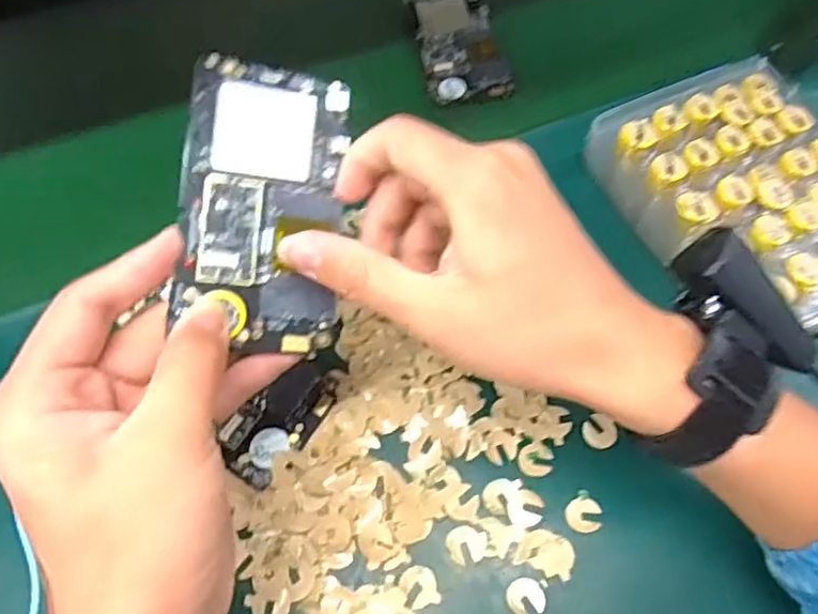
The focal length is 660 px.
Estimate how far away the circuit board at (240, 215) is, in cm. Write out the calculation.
Edges: (266, 65), (241, 357)
True size ≈ 12.6 cm
Apparent size = √((266 − 241)² + (357 − 65)²) = 293 px
Distance from the camera = focal length × true size ÷ apparent size = 660 × 12.6 ÷ 293 = 28.4 cm
